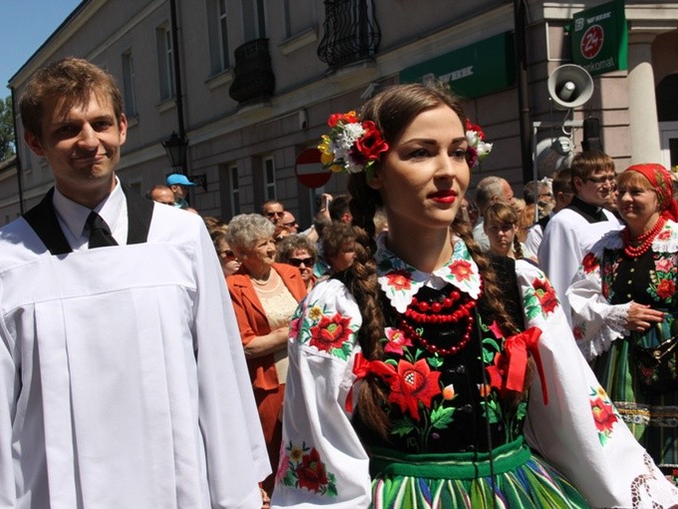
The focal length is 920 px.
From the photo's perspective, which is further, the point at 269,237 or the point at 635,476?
the point at 269,237

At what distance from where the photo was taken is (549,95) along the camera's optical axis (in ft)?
33.8

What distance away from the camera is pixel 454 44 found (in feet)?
40.8

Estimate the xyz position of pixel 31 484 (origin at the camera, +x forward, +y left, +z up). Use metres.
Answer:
(2.50, 0.84, -0.62)

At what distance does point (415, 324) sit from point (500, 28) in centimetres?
973

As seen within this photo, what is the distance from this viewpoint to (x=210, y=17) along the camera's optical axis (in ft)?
70.3

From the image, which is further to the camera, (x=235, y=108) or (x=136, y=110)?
(x=136, y=110)

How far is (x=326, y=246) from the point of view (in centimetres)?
545

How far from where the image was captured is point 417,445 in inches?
93.4

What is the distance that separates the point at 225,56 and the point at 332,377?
19420 millimetres

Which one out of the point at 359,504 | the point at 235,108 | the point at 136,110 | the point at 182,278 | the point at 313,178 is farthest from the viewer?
the point at 136,110

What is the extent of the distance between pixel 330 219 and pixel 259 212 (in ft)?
40.3

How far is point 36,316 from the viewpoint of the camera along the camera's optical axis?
8.23 ft

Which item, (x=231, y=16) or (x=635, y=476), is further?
(x=231, y=16)

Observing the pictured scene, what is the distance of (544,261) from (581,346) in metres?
1.01

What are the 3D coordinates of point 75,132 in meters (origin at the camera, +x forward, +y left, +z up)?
(2.63, 0.76, 0.35)

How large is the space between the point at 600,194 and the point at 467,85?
633 cm

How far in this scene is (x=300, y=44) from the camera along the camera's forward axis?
17.0m

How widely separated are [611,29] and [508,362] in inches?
343

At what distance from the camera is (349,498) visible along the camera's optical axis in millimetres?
2277

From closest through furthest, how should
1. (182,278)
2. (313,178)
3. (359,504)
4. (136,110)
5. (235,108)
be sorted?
1. (359,504)
2. (182,278)
3. (313,178)
4. (235,108)
5. (136,110)

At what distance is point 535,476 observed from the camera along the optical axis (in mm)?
2383

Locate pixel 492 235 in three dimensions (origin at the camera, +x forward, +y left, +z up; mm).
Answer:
(5899, -985, 125)
